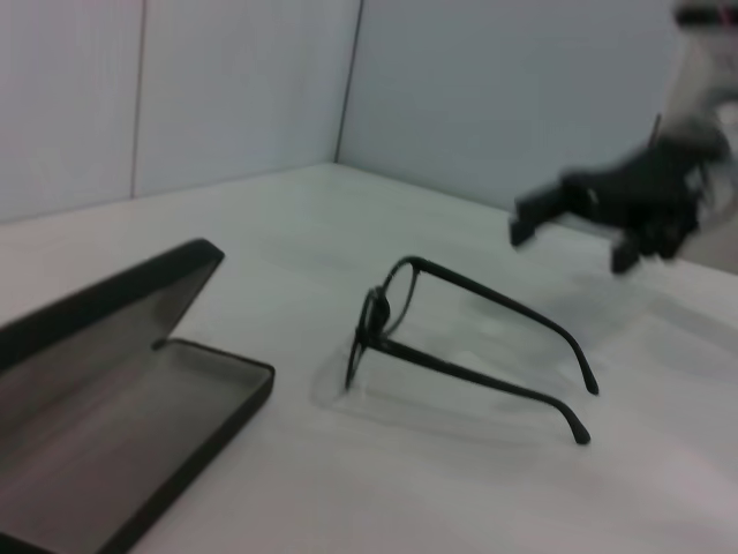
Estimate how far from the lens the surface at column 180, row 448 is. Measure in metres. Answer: 0.316 metres
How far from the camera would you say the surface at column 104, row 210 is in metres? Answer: 0.615 metres
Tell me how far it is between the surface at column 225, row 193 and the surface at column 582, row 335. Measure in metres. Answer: 0.392 metres
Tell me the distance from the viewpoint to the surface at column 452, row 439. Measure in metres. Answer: 0.377 metres
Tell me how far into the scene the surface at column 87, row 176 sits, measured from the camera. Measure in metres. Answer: 0.595 metres
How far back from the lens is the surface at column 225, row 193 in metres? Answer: 0.740 metres
